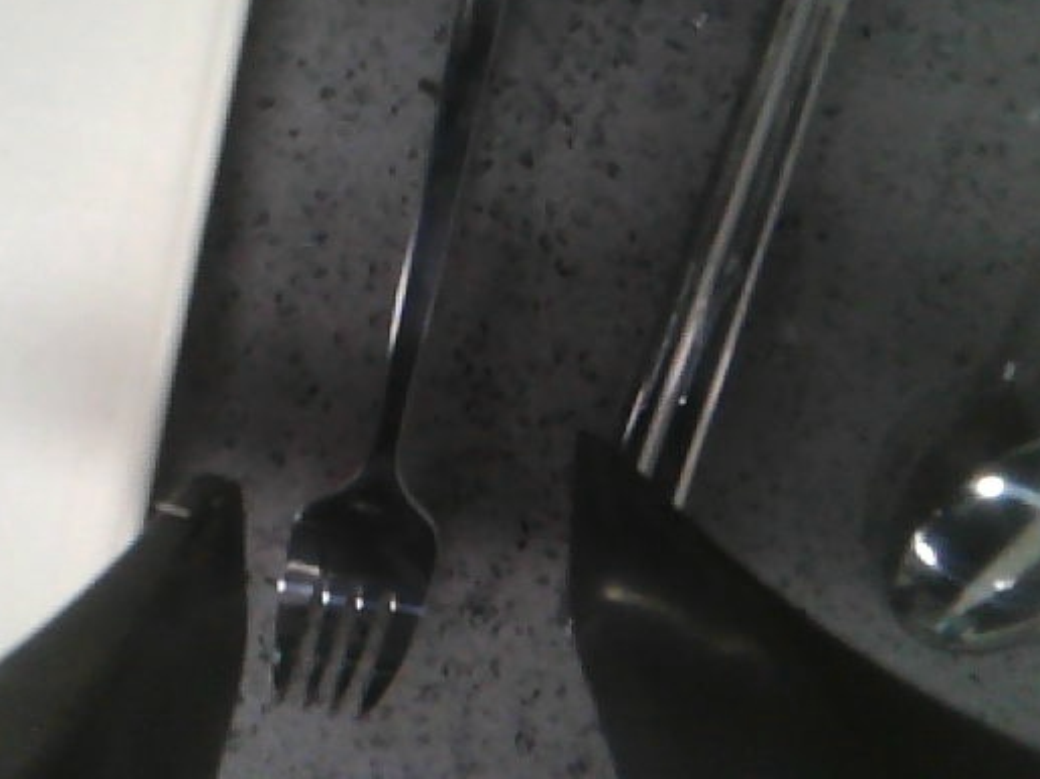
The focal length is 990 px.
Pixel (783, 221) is 0.0 cm above the work surface.
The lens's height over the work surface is 16.1 cm.
